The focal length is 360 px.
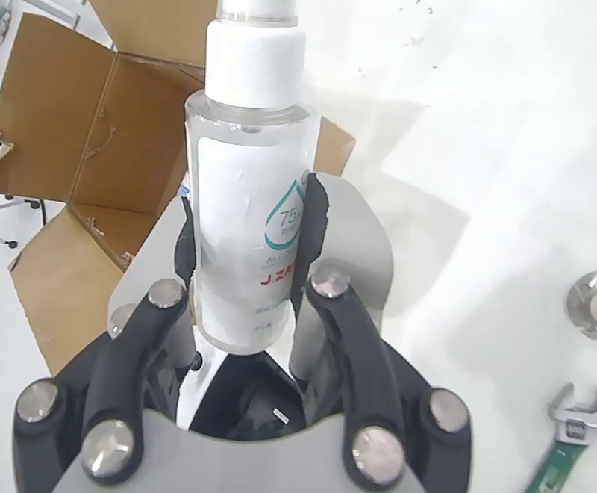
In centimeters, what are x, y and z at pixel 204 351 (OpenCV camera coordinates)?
(-12.9, 14.1, 48.0)

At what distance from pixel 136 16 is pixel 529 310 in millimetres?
464

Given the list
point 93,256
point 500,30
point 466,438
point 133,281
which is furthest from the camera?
point 93,256

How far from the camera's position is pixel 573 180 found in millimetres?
307

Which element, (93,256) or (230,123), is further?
(93,256)

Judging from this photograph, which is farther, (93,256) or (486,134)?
(93,256)

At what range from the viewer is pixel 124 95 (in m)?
0.461

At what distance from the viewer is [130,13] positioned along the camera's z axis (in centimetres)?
33.1

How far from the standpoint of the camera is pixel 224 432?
1.413 feet

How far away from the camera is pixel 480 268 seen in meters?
0.345

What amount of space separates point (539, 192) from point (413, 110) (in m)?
0.144

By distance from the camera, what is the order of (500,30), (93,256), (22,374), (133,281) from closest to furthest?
1. (133,281)
2. (500,30)
3. (93,256)
4. (22,374)

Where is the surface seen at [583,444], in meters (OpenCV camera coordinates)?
(0.216, 0.150, 0.293)

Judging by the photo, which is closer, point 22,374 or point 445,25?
point 445,25

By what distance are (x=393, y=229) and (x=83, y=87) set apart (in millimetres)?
425

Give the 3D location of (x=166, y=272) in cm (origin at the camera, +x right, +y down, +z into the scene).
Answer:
(-3.6, 0.7, 9.4)

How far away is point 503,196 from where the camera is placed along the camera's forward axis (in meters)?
0.336

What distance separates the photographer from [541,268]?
1.048 ft

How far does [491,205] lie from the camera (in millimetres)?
341

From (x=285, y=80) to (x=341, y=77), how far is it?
386 mm

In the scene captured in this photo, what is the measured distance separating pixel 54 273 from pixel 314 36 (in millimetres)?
458

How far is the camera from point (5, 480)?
2.086 meters

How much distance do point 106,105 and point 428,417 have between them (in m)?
0.526
